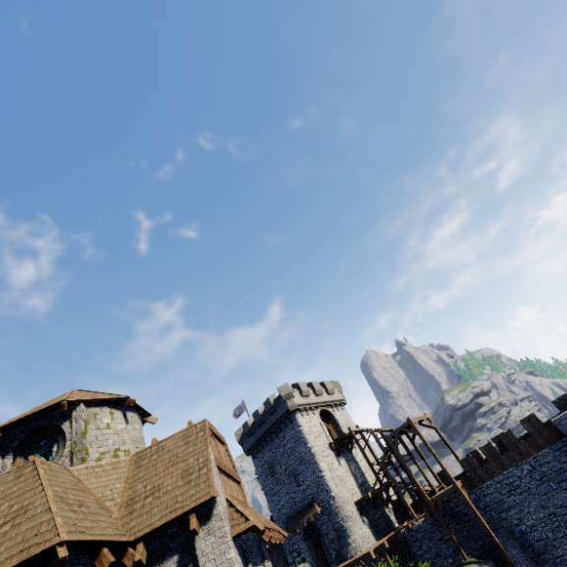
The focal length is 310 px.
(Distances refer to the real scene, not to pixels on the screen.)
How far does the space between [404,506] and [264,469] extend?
51.7 ft

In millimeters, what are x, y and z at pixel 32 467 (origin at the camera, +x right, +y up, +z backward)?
(-7382, -5549, -9161)

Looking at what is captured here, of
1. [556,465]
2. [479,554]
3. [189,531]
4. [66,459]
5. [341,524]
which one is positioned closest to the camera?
[189,531]

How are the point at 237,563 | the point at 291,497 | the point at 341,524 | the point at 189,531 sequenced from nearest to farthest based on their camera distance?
the point at 237,563 → the point at 189,531 → the point at 341,524 → the point at 291,497

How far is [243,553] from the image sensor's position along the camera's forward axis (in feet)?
30.8

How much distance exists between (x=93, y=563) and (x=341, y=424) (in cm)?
3428

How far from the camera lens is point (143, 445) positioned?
14268 mm

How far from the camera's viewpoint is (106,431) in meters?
12.7

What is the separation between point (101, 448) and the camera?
476 inches

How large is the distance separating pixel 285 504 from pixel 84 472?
29836 millimetres

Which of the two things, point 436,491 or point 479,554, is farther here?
point 436,491

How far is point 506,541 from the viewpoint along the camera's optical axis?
22097mm

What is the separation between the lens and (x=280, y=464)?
35.0 m

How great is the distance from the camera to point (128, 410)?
1430 centimetres

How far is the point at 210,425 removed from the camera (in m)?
12.8

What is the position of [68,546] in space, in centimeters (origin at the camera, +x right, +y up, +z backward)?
(-475, -590, -679)

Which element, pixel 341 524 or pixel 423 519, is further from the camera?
pixel 341 524

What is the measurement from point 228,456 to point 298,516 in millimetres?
24240

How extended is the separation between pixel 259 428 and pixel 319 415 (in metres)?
7.81

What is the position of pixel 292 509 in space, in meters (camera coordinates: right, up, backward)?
(0.99, -24.82, -32.63)

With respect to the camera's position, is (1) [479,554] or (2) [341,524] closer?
(1) [479,554]

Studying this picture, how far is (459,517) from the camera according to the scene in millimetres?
24869

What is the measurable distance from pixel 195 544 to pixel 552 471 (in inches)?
1037
